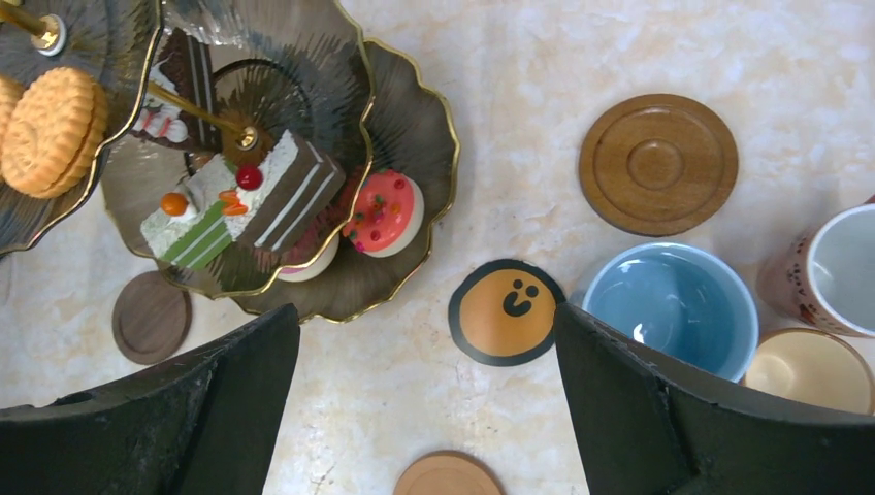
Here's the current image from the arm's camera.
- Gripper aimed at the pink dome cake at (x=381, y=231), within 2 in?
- no
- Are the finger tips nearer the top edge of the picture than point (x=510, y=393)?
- yes
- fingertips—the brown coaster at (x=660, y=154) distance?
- 26.9 cm
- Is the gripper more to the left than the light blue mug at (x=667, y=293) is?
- yes
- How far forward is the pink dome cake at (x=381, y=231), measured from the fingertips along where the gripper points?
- 14.7 cm
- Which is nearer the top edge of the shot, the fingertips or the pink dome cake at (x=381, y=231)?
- the pink dome cake at (x=381, y=231)
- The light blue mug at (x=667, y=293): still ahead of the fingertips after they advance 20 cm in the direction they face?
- no
